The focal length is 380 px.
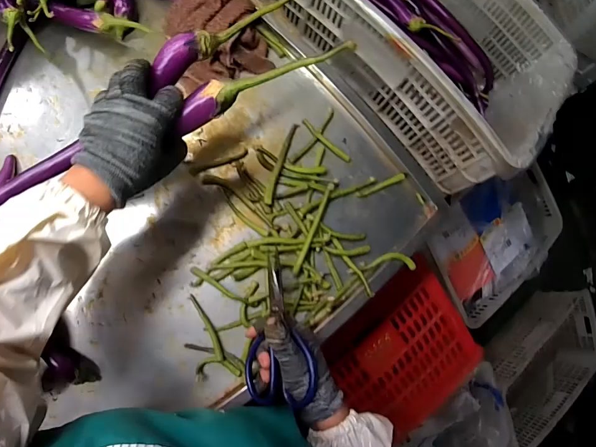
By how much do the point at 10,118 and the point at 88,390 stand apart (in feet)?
1.38

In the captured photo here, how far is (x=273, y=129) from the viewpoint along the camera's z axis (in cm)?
50.4

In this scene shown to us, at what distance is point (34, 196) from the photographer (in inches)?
10.33

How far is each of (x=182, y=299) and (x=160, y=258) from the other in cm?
5.9

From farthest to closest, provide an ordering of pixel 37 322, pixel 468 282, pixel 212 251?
pixel 468 282
pixel 212 251
pixel 37 322

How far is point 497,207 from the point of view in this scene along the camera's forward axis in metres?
1.14

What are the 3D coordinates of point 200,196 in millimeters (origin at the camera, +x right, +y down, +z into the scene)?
(-124, -34, 479)

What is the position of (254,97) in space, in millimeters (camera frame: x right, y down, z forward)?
(-56, -175, 512)

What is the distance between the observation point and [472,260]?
1137 mm

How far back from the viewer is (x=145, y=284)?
1.484 feet

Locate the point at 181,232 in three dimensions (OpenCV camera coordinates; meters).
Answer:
(-0.148, 0.012, 0.472)

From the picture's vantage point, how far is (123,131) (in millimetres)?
283

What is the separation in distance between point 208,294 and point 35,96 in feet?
1.29

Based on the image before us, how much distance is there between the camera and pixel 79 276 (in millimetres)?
299

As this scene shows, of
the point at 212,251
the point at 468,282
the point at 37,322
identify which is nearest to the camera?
the point at 37,322

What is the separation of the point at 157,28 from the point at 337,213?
375 mm

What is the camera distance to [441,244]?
112.6 centimetres

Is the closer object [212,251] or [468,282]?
[212,251]

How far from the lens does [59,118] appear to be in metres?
0.46

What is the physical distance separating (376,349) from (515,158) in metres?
0.44

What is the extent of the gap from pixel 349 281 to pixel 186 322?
0.21 metres

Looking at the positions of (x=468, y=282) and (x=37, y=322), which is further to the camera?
(x=468, y=282)
